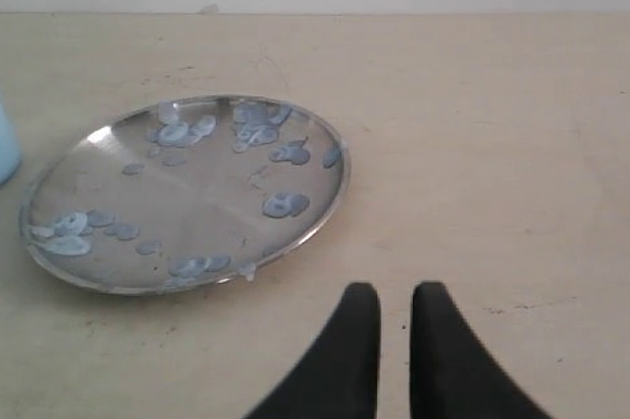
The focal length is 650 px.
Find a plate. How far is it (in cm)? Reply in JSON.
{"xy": [189, 193], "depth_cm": 43.8}
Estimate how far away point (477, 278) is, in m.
0.37
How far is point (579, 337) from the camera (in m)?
0.33
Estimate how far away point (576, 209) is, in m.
0.41
